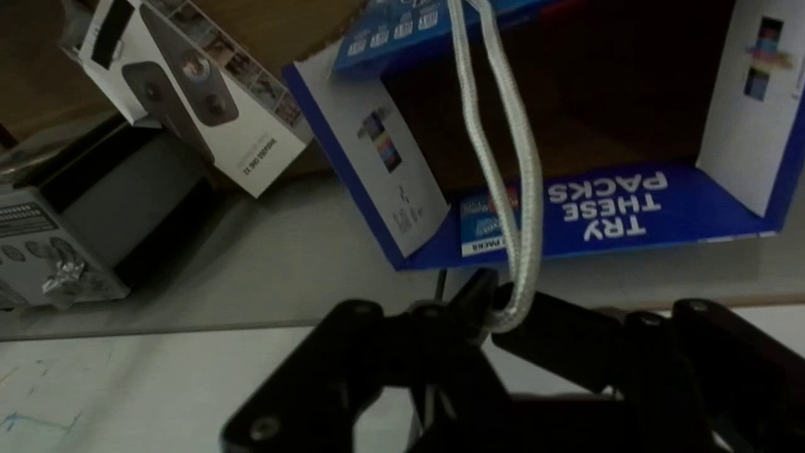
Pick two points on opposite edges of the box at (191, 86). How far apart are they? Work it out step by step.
True size ≈ 12.3 cm
Opposite edges: (160, 122), (233, 40)
Apparent size = √((233 − 160)² + (122 − 40)²) = 110 px
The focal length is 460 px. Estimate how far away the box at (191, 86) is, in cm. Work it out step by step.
Distance = focal length × true size ÷ apparent size = 460 × 12.3 ÷ 110 = 51.4 cm
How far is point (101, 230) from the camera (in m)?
0.467
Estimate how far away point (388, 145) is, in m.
0.323
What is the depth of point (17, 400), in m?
0.456
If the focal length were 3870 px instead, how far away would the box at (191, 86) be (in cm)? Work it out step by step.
Distance = focal length × true size ÷ apparent size = 3870 × 12.3 ÷ 110 = 432.7 cm
